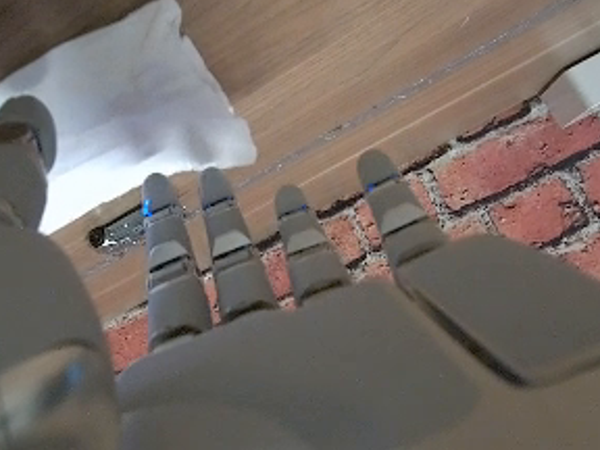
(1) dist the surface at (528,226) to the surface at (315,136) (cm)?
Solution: 37.4 centimeters
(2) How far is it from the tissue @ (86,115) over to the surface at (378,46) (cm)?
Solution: 17.0 centimeters
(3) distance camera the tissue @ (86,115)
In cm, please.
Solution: 14.8 centimeters
